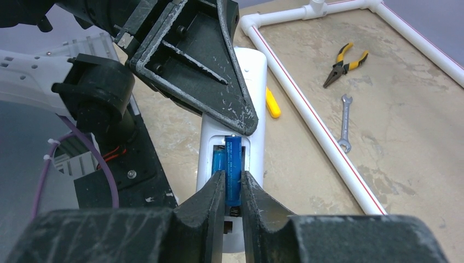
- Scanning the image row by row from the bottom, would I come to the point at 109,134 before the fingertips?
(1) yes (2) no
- (2)
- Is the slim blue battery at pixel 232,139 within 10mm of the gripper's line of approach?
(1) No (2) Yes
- (1)
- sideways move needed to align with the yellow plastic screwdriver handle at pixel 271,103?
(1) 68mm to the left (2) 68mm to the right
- (2)
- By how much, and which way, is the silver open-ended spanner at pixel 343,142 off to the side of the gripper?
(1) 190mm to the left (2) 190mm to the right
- (2)
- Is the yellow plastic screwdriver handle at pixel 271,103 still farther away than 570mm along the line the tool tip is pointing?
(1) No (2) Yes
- (1)
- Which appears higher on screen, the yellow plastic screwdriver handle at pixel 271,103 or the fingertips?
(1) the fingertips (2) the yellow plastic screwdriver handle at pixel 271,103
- (2)
